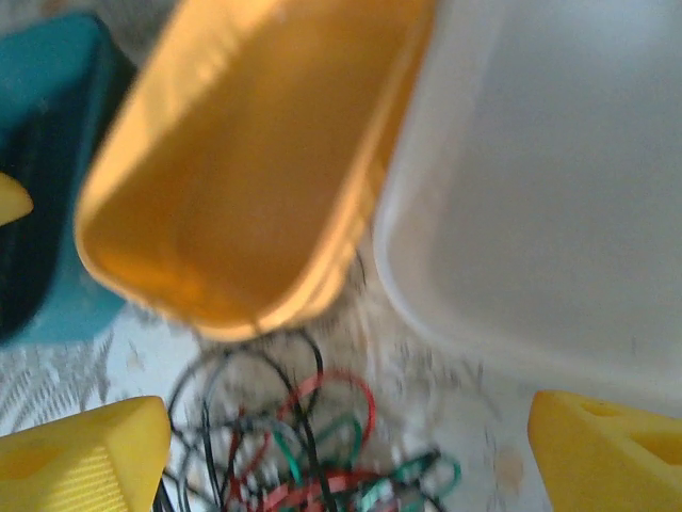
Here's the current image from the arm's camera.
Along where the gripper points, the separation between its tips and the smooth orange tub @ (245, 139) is 23.2 centimeters.
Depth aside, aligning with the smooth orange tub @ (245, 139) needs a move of 6.9 centimeters to the left and 2.2 centimeters up.
